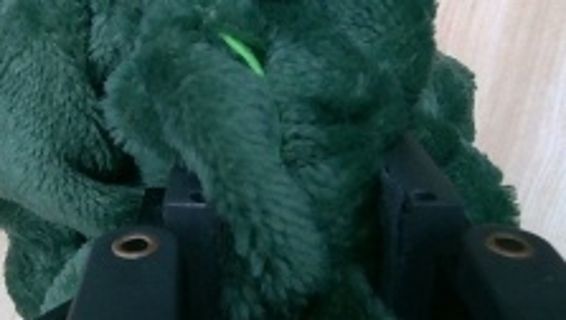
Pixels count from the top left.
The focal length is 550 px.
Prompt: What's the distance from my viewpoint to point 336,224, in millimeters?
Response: approx. 82 millimeters

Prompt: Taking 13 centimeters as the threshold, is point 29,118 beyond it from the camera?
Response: no

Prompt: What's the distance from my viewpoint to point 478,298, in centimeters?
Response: approx. 6.8 centimeters

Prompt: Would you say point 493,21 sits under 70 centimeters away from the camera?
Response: yes

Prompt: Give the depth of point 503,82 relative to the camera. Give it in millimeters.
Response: approx. 267 millimeters

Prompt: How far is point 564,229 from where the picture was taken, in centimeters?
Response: approx. 25.9 centimeters

